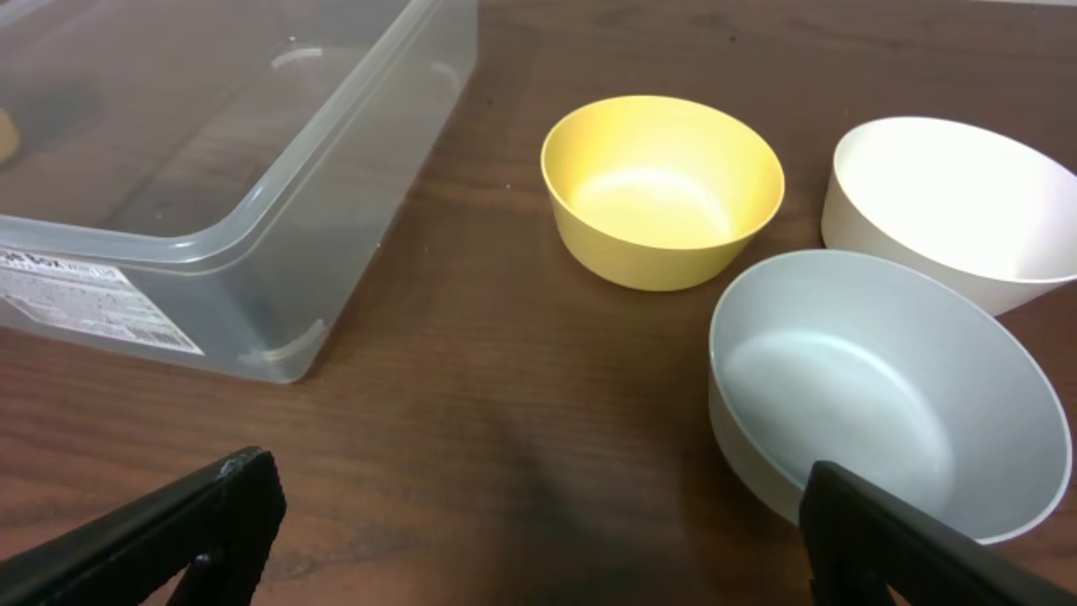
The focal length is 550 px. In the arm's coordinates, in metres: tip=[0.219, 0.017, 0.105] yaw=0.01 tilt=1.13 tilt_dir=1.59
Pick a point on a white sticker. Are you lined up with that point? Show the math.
White sticker: at (84, 303)
Where the gripper would land if lowered vertically: below the picture
Gap right in the picture ≈ -0.165 m
Gap up in the picture ≈ 0.091 m
Picture right, in the arm's axes = (cos(yaw), sin(yaw)) = (cos(0.01), sin(0.01)) = (1.000, 0.010)
Picture up, in the arm's axes = (-sin(yaw), cos(yaw)) = (-0.010, 1.000)
Move = gap right · picture right + gap up · picture up = -0.165 · (1.000, 0.010) + 0.091 · (-0.010, 1.000) = (-0.166, 0.089) m
New position = tip + move = (0.219, 0.017) + (-0.166, 0.089) = (0.053, 0.106) m
Distance to move = √((-0.166)² + 0.089²) = 0.188 m
Lined up (within 0.02 m)? 0.188 ≥ 0.02, so no
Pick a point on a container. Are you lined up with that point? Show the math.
Container: at (320, 219)
Where the gripper would land if lowered vertically: below the picture
Gap right in the picture ≈ -0.083 m
Gap up in the picture ≈ 0.124 m
Picture right, in the arm's axes = (cos(yaw), sin(yaw)) = (cos(0.01), sin(0.01)) = (1.000, 0.010)
Picture up, in the arm's axes = (-sin(yaw), cos(yaw)) = (-0.010, 1.000)
Move = gap right · picture right + gap up · picture up = -0.083 · (1.000, 0.010) + 0.124 · (-0.010, 1.000) = (-0.084, 0.123) m
New position = tip + move = (0.219, 0.017) + (-0.084, 0.123) = (0.135, 0.140) m
Distance to move = √((-0.084)² + 0.123²) = 0.149 m
Lined up (within 0.02 m)? 0.149 ≥ 0.02, so no
